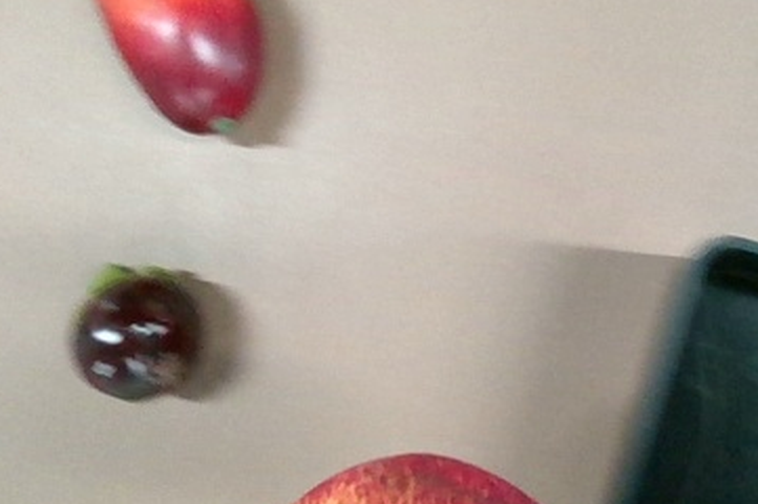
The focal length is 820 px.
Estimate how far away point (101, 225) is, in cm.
41.7
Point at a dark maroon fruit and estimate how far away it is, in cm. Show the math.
Position in the image: (135, 337)
Edges: (133, 400), (141, 272)
Apparent span = √((141 − 133)² + (400 − 272)²) = 128 px
Actual span ≈ 5.9 cm
Depth = focal length × actual span ÷ apparent span = 820 × 5.9 ÷ 128 = 37.8 cm
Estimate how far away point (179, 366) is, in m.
0.378
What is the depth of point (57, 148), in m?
0.417
